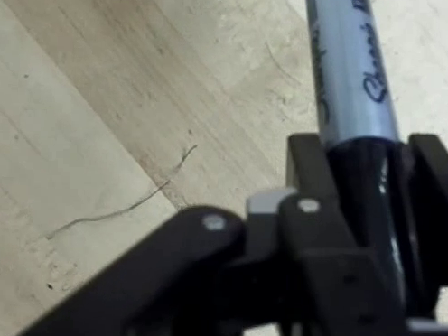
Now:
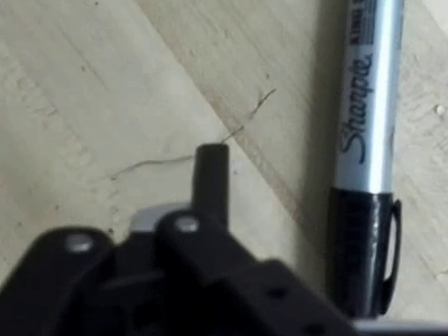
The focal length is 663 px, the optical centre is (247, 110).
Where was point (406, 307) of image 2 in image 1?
hidden
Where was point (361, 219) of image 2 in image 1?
hidden
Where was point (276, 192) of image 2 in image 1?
hidden
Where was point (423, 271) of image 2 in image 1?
hidden
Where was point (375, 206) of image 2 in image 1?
hidden
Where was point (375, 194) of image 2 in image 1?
hidden
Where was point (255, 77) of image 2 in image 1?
[178, 133]
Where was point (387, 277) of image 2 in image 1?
hidden
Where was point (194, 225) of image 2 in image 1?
on the gripper
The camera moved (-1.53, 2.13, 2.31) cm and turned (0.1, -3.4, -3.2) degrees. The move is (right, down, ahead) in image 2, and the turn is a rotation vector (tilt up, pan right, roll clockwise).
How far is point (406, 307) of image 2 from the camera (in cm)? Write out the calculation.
Same point in image 1: hidden, so can't triangulate
Depth ≈ 26.0 cm
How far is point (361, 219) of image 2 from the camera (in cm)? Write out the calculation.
Same point in image 1: hidden, so can't triangulate
Depth ≈ 24.2 cm
